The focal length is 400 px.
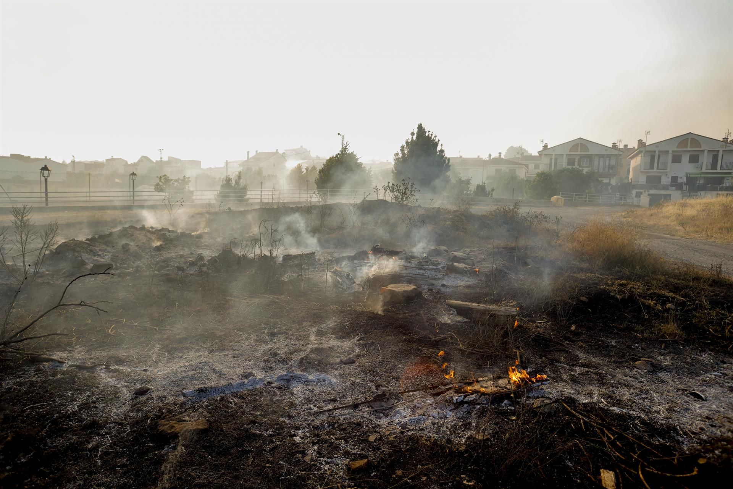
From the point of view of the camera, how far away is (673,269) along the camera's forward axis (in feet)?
29.0

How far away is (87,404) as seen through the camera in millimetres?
3971

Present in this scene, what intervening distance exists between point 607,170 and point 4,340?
187 feet

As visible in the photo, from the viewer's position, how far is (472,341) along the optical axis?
5719mm

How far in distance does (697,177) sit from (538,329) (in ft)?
163

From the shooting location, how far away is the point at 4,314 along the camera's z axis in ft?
19.9

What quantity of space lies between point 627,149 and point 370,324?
7776cm

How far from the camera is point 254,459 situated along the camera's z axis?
329cm

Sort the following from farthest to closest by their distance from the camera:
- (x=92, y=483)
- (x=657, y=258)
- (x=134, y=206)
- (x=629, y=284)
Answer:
(x=134, y=206) → (x=657, y=258) → (x=629, y=284) → (x=92, y=483)

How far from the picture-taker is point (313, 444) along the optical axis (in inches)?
138

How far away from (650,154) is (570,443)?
54.2 m

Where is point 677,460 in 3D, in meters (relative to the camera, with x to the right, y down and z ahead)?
(2.50, 1.73, 3.21)

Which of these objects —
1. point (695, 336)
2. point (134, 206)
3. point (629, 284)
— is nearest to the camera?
point (695, 336)

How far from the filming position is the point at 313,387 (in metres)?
4.52

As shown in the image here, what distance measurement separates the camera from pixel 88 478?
298 cm

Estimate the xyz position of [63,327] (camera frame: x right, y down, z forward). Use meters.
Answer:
(-4.39, 1.21, 5.80)

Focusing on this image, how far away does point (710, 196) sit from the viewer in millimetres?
30797

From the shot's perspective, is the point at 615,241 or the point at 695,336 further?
the point at 615,241

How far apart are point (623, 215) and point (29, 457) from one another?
28094 mm

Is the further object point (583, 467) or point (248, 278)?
point (248, 278)

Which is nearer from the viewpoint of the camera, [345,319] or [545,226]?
[345,319]

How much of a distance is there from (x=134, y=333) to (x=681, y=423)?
6.74m

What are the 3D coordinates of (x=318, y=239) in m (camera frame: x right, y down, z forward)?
(-1.77, -0.18, 14.80)
